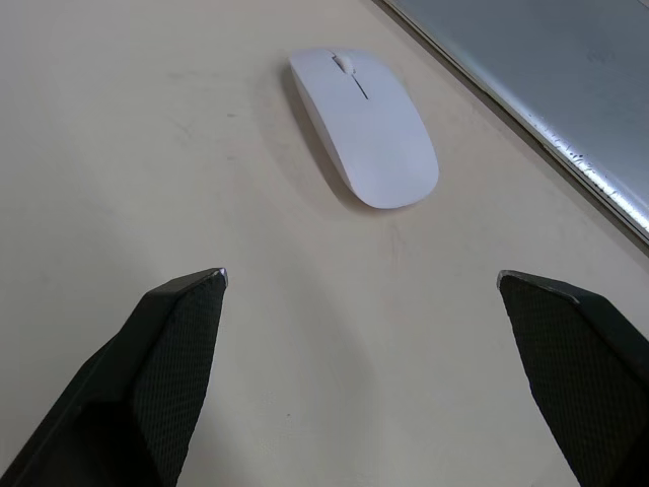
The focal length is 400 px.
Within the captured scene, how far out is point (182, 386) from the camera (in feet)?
0.23

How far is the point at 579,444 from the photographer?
69 millimetres

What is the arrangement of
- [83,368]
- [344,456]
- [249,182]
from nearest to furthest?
[83,368] → [344,456] → [249,182]

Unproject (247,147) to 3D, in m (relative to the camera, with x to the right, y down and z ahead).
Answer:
(-0.039, -0.048, 0.197)

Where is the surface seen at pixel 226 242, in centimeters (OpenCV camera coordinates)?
(-4.2, 0.0, 16.8)

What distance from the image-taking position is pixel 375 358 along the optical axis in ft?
0.51

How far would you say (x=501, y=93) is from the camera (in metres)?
0.26

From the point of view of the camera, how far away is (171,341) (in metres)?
0.07

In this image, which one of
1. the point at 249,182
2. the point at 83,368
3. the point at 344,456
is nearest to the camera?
the point at 83,368

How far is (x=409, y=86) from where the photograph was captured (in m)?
0.25

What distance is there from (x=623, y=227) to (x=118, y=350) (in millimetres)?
255

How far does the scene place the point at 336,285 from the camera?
16.8cm

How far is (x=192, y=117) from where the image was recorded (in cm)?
19.9

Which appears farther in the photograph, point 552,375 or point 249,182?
point 249,182

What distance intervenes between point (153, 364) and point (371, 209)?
0.470ft

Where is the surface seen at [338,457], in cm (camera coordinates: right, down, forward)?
(0.4, 7.1, 13.2)

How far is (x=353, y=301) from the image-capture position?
0.17m

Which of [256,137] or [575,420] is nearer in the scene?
[575,420]

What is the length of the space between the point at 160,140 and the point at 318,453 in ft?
0.50

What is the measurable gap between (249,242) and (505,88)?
20.5cm

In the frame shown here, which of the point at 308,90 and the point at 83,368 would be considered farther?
the point at 308,90

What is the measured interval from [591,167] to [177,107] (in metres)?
0.24

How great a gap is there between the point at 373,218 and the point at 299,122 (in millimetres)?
67
